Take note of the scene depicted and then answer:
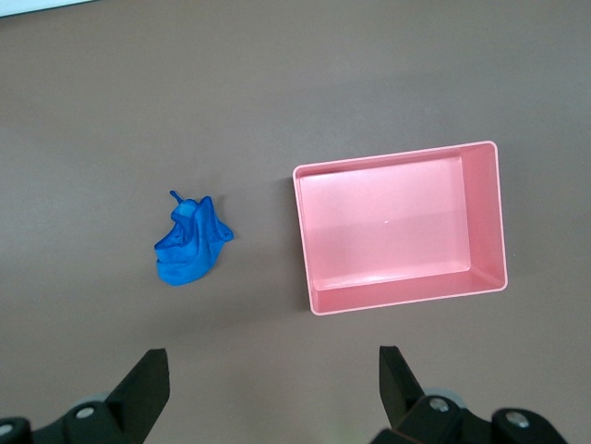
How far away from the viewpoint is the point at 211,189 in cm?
65.3

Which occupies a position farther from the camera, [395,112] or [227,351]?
[227,351]

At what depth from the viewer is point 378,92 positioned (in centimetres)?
63.4

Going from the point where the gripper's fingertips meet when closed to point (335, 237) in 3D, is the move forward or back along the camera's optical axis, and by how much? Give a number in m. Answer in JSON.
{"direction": "forward", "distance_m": 0.495}

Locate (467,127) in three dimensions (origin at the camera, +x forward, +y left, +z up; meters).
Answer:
(0.640, -0.306, 0.173)

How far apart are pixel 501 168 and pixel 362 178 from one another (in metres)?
0.26

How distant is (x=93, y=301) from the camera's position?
26.46 inches

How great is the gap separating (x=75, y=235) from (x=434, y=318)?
0.69 meters

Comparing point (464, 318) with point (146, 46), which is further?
point (464, 318)

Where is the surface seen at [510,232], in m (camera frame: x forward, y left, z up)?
(0.659, -0.395, -0.017)

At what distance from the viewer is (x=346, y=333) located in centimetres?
67.7

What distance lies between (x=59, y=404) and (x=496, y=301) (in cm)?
86.8

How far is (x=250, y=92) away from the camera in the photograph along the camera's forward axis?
0.63 metres

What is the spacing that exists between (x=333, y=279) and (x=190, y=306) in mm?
275

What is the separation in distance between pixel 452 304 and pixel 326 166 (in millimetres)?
355

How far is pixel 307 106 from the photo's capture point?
25.06 inches

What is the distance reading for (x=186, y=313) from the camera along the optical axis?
67.6 centimetres

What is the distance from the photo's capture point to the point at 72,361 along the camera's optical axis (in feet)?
2.24

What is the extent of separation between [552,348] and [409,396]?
2.466ft

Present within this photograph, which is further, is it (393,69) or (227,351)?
(227,351)

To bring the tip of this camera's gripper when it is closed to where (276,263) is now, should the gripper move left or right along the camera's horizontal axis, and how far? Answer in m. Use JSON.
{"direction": "left", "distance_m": 0.028}

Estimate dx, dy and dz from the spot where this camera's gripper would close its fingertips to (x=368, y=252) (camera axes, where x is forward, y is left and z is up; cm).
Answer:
(49.8, -14.2, 0.7)

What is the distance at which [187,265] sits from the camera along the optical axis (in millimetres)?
640

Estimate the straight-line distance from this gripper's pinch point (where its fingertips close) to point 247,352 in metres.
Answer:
0.56

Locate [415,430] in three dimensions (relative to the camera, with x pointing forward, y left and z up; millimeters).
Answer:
(92, -31, -54)
